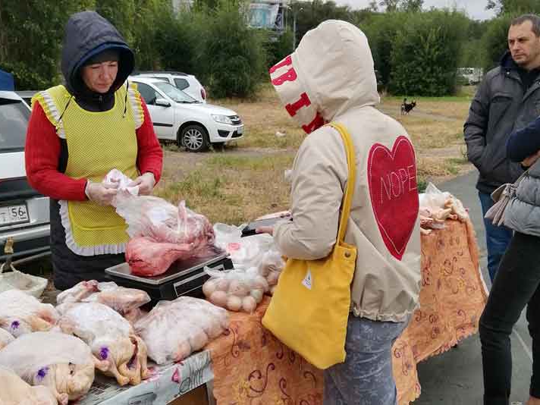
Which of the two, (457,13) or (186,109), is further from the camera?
(457,13)

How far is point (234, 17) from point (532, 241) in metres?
28.0

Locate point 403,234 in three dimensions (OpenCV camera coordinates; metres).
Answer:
(0.50, 0.12, 2.07)

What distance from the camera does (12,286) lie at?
329 cm

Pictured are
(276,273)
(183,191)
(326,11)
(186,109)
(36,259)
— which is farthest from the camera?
(326,11)

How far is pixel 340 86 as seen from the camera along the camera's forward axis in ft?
6.31

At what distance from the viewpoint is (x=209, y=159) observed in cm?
1170

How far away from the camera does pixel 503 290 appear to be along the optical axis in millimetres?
2586

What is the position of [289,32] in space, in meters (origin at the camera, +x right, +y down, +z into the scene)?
(1.38, -12.20, 39.37)

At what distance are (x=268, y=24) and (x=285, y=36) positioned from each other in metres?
6.03

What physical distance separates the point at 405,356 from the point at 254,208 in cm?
508

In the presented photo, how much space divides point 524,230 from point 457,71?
34.5 metres

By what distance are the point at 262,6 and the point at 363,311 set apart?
44.7 m

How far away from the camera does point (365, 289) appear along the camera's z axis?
198 centimetres

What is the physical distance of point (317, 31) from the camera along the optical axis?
194 centimetres

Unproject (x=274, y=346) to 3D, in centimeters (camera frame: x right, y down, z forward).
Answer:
(2, 59, 226)

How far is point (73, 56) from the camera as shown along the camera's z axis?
2360 millimetres

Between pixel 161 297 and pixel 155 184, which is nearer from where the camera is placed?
pixel 161 297

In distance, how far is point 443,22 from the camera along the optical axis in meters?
34.3

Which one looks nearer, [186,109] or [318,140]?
[318,140]

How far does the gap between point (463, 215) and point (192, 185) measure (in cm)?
588

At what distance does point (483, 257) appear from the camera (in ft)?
18.5

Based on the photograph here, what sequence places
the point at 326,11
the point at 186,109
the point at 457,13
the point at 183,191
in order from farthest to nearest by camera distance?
1. the point at 326,11
2. the point at 457,13
3. the point at 186,109
4. the point at 183,191
